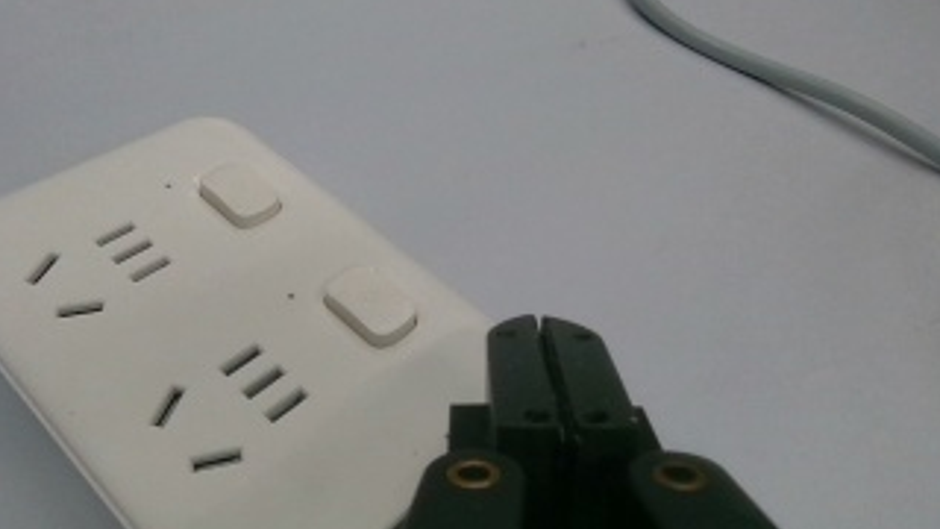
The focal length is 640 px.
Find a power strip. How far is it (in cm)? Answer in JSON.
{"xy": [186, 351], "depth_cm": 11.4}
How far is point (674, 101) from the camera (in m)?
0.233
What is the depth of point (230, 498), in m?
0.099
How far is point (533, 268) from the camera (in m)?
0.176
